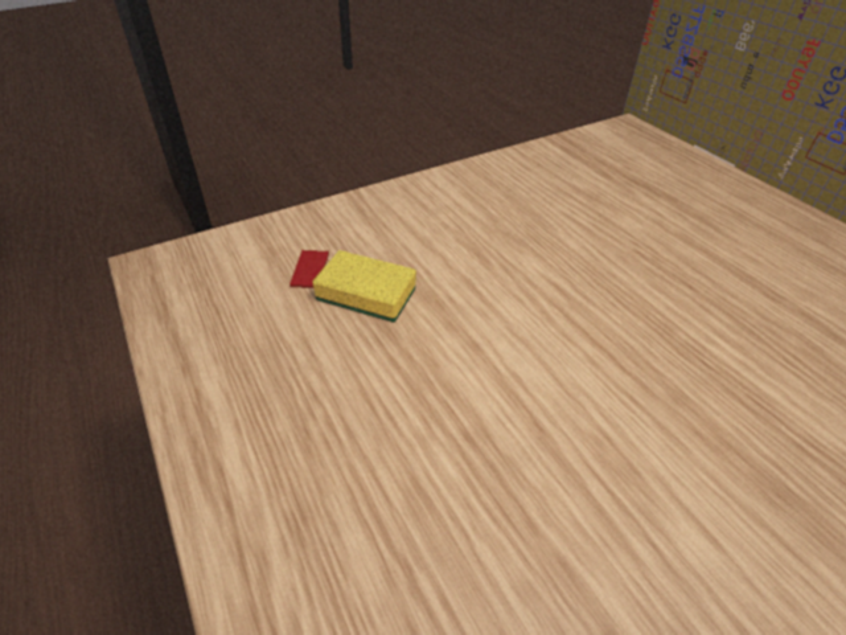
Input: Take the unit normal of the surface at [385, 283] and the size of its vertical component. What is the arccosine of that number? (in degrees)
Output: Approximately 0 degrees.
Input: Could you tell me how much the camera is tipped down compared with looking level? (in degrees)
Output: Approximately 44 degrees.
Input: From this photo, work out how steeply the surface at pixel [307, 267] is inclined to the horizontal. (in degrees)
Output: Approximately 0 degrees.
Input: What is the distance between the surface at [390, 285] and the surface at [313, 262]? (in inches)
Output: Approximately 4 inches.
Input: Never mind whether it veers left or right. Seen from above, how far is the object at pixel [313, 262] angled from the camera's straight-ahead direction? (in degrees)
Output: Approximately 2 degrees.
